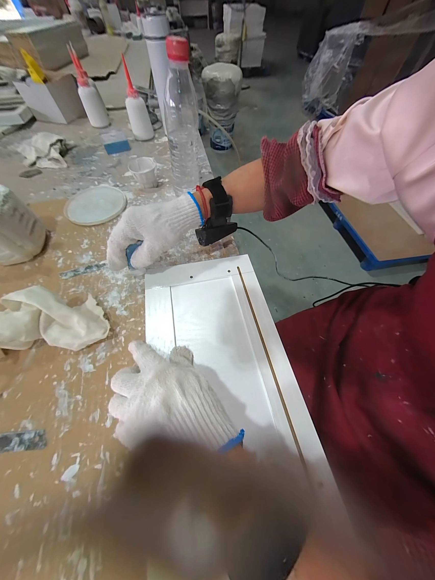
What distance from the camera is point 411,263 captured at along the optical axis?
50.67 inches

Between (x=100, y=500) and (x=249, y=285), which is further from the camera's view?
(x=249, y=285)

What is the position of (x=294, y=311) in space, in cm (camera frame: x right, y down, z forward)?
(47.2, 12.8, 113.5)

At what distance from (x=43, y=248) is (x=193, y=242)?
281 millimetres

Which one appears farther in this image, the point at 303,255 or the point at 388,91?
the point at 303,255

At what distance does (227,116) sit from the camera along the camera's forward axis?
187.9cm

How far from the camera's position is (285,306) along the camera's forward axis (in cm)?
115.7

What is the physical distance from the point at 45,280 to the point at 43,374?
159mm

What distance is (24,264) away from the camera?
1.083 feet

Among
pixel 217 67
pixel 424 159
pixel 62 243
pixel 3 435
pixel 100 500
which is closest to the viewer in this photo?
pixel 424 159

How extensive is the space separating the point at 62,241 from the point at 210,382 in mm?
382

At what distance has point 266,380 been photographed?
9.04 inches

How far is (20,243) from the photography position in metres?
0.307

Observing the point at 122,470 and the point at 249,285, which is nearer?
the point at 122,470

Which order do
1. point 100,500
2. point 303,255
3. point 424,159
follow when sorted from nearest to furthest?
point 424,159 < point 100,500 < point 303,255

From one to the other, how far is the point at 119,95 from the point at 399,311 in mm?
1553

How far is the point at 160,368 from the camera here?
18.9cm

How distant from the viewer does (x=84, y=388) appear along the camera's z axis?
232mm

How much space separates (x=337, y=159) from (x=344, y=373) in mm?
282

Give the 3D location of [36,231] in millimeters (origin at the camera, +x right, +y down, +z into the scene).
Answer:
(-328, -106, 338)

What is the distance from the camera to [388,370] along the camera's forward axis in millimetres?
236

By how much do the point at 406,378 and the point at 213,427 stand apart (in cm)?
23.7

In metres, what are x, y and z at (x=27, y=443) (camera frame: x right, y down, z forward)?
(-0.208, 0.168, 0.204)
